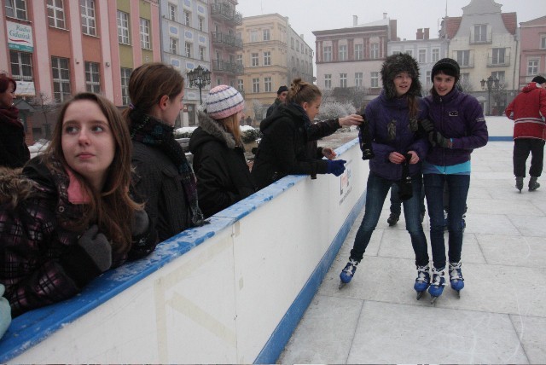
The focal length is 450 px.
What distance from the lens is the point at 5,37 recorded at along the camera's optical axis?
19703mm

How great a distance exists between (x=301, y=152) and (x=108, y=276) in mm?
2295

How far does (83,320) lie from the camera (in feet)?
3.66

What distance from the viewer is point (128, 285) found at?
126 cm

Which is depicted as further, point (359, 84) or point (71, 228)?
point (359, 84)

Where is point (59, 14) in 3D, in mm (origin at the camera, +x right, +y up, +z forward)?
(-11115, 8719, 23344)

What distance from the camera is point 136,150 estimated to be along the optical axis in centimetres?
177

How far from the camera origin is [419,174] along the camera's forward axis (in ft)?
11.3

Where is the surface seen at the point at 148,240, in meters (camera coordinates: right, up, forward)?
(-0.40, -0.18, 1.43)

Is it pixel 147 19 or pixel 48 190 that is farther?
pixel 147 19

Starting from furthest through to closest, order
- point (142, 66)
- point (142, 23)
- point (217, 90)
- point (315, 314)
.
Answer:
point (142, 23)
point (315, 314)
point (217, 90)
point (142, 66)

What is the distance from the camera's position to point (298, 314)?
124 inches

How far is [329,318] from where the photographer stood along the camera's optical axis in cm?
319

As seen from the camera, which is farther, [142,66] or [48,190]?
[142,66]

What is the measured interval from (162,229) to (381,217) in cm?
482

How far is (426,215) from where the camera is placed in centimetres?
623

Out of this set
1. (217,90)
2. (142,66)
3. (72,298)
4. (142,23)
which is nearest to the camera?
(72,298)

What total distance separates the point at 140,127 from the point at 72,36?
25255mm

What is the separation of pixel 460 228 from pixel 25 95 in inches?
872

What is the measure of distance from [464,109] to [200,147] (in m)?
1.95

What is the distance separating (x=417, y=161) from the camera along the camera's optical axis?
3303 mm

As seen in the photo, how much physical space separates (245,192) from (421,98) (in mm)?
1625

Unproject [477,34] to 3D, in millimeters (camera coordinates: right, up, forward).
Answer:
(23472, 17004, 51562)
